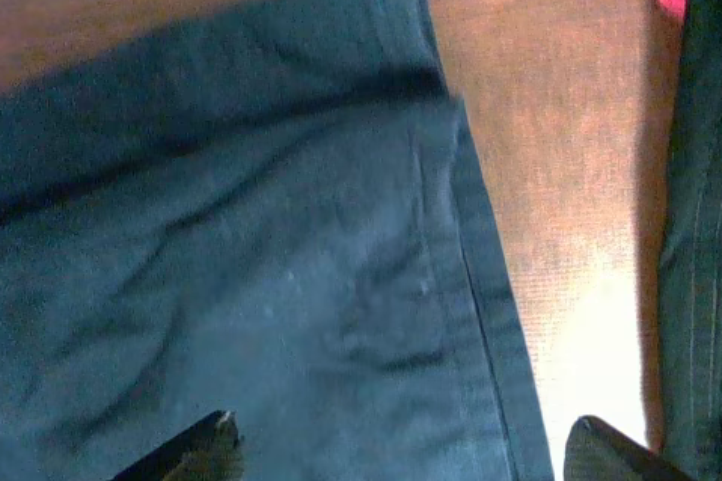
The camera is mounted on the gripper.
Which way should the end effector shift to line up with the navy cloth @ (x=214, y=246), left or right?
Left.
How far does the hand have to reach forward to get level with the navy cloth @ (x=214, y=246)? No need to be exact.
10 centimeters.
